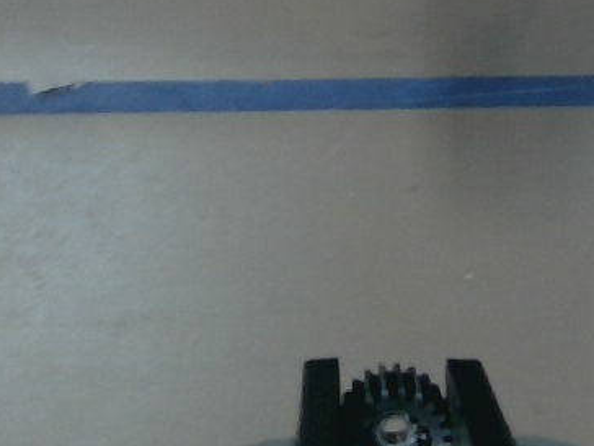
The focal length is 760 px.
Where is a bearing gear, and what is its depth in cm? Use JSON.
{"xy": [392, 407], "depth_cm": 13.8}
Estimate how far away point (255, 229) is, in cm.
24.5
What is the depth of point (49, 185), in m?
0.239
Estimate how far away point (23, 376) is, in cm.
25.2
